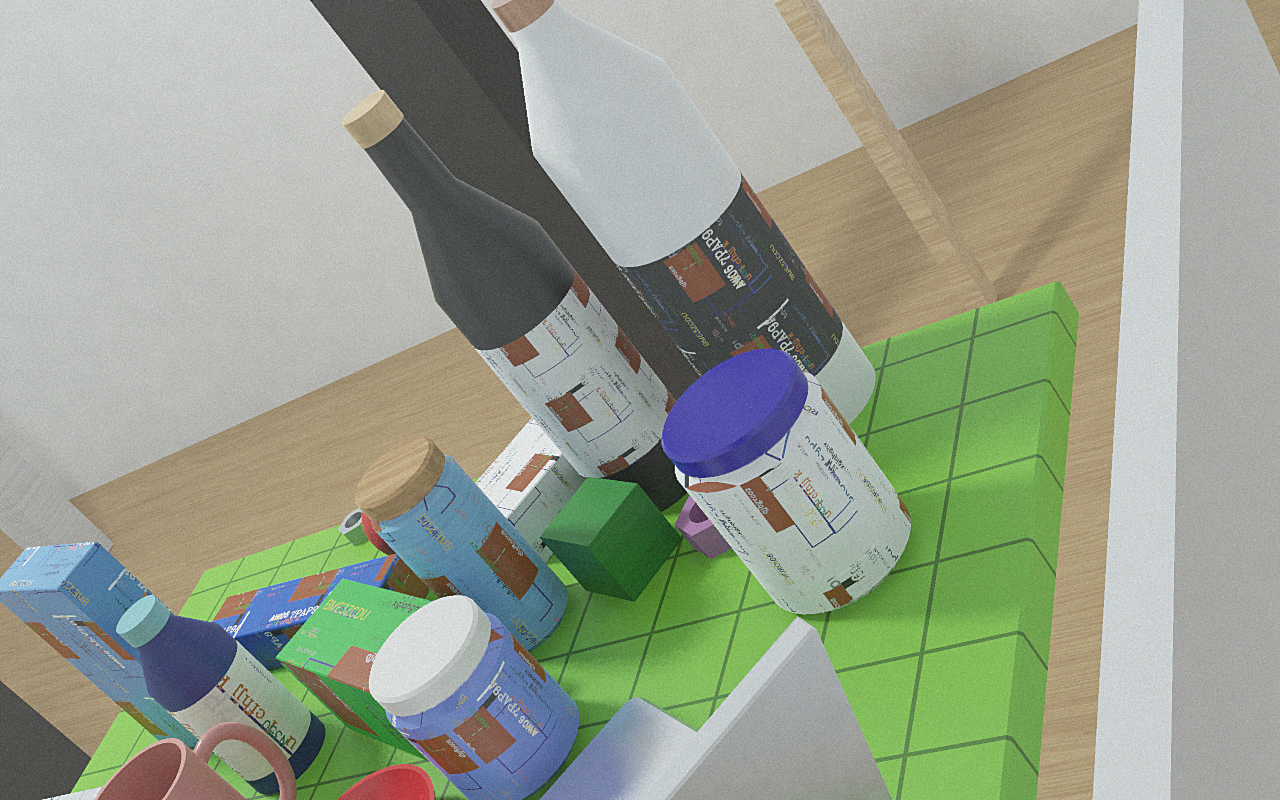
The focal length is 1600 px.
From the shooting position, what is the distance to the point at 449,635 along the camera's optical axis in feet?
2.727

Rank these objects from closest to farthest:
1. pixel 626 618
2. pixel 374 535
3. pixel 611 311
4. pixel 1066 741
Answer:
pixel 626 618 → pixel 374 535 → pixel 1066 741 → pixel 611 311

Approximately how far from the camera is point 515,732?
2.731 feet

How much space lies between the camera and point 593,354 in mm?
939

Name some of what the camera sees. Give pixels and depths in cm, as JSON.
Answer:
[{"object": "bottle", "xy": [527, 313], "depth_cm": 91.5}]

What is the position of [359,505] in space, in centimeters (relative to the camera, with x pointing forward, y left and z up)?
(90.9, 15.9, -6.0)

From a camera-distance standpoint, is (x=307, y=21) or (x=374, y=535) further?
(x=307, y=21)

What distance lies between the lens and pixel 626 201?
0.857 m

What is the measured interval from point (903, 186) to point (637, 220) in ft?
5.645

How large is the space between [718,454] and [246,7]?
3.005 m

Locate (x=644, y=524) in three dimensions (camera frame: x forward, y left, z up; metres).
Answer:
(0.935, -0.003, -0.073)

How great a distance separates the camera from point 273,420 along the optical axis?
4228 millimetres

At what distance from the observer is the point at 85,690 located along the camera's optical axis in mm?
3647

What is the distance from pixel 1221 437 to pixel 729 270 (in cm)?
39.5

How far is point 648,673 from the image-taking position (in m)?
0.875

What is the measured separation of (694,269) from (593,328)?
89 millimetres

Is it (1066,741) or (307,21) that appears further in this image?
(307,21)

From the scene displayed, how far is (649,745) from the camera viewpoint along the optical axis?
809 mm
